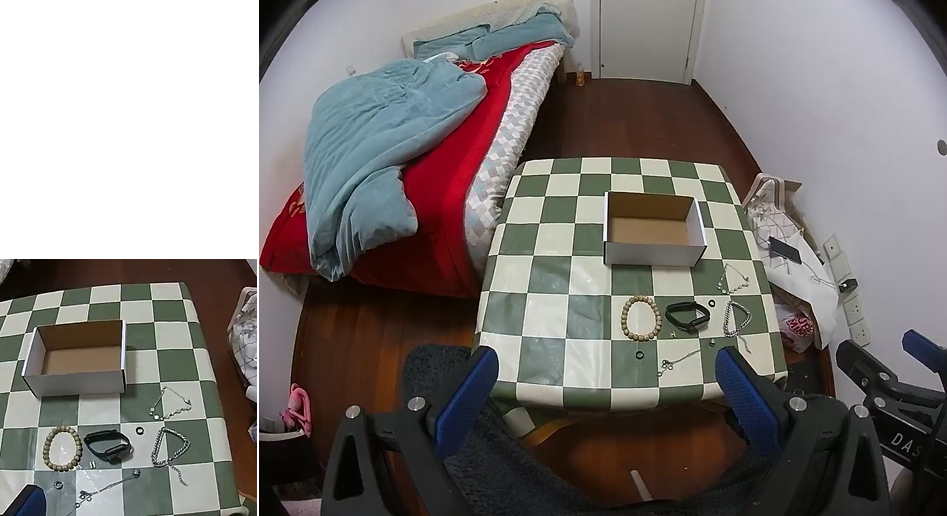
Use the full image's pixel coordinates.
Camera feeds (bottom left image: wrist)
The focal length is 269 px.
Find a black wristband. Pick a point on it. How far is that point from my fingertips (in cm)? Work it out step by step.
Where the fingertips would meet: at (160, 484), depth: about 12.9 cm
Black wristband: at (109, 447), depth: about 44.0 cm
Forward = object depth - fingertip depth = 44.0 - 12.9 = 31.1 cm
Right of the fingertips: about -8.3 cm
Down from the fingertips: about 2.5 cm
Total distance = sqrt(forward^2 + right^2 + down^2) = sqrt(31.1^2 + (-8.3)^2 + 2.5^2) = 32.3 cm
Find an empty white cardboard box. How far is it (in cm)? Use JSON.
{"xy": [77, 380], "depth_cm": 44.1}
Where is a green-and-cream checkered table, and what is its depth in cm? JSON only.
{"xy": [3, 428], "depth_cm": 44.4}
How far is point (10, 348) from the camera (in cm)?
53.1
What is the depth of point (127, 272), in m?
1.358
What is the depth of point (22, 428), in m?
0.446
